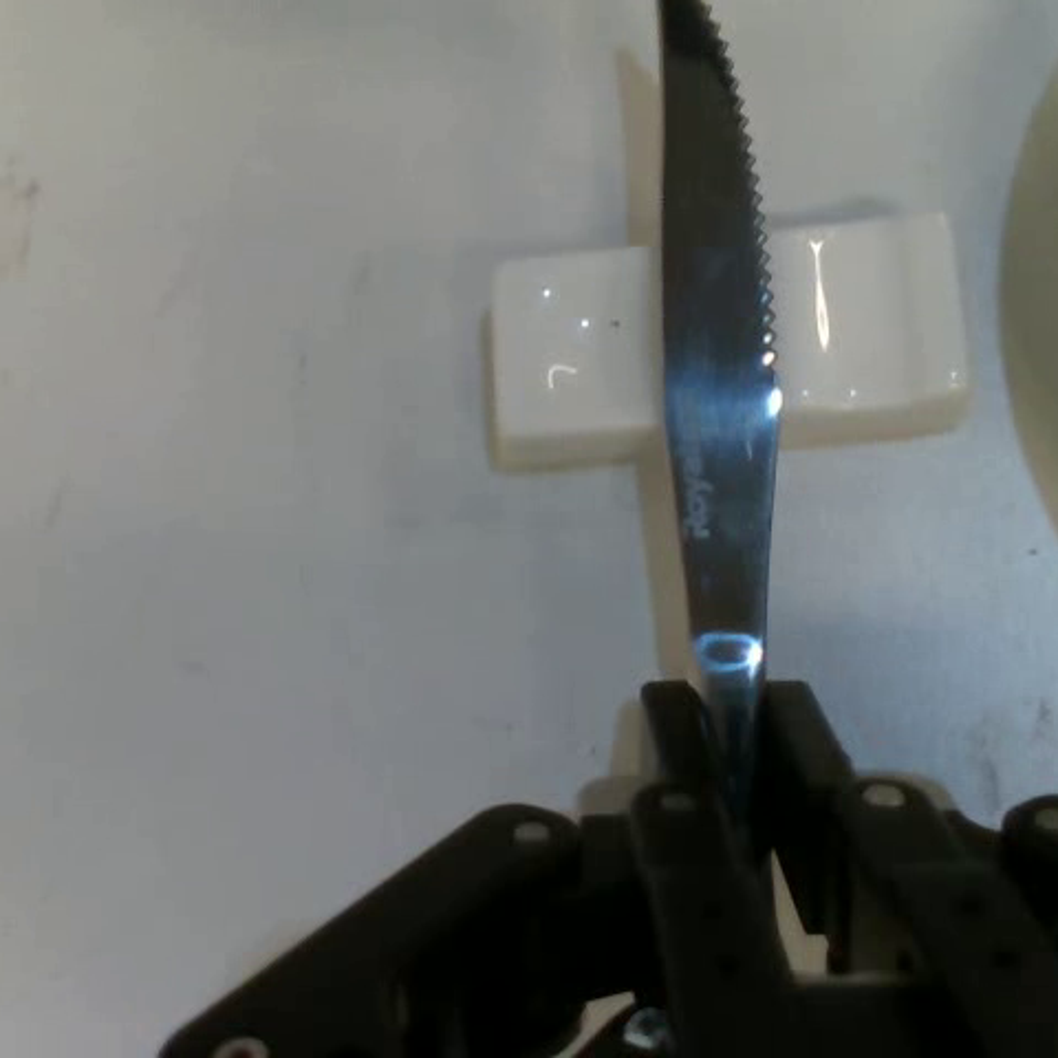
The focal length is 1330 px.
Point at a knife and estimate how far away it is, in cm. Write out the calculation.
Location: (715, 331)
Opposite edges: (664, 412), (780, 409)
Size in the image = √((780 − 664)² + (412 − 409)²) = 116 px
True size ≈ 1.5 cm
Distance = focal length × true size ÷ size in the image = 1330 × 1.5 ÷ 116 = 17.2 cm
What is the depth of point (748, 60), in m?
0.239
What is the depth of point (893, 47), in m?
0.233
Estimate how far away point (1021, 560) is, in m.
0.213
